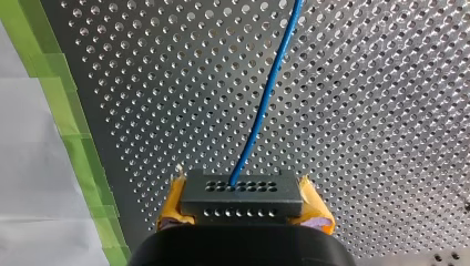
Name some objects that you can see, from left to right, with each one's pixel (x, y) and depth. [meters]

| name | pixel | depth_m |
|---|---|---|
| green tape | [27, 26] | 0.365 |
| white sheet | [46, 220] | 0.535 |

